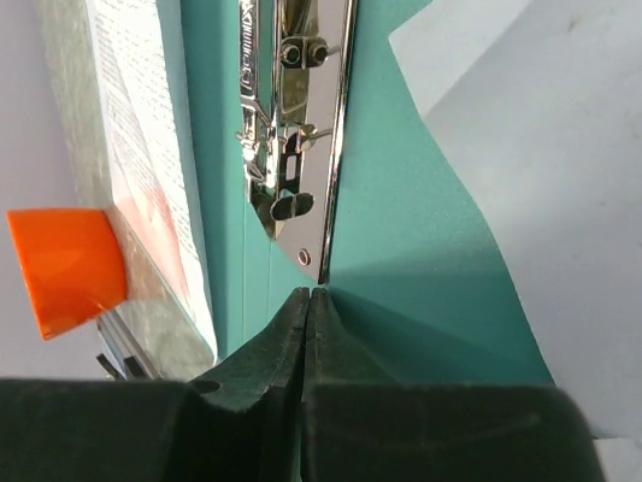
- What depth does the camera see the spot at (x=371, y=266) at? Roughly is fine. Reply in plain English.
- The spot at (x=371, y=266) sits about 5 inches away.
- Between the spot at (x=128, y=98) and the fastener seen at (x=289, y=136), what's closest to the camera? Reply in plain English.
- The nearer one is the fastener seen at (x=289, y=136).
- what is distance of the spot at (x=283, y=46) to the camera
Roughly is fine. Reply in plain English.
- About 4 inches.
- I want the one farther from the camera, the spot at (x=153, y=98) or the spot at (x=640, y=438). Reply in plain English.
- The spot at (x=153, y=98) is more distant.
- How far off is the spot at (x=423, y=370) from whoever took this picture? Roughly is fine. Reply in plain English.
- The depth is 5 inches.
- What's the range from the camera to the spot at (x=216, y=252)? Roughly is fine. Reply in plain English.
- Roughly 9 inches from the viewpoint.
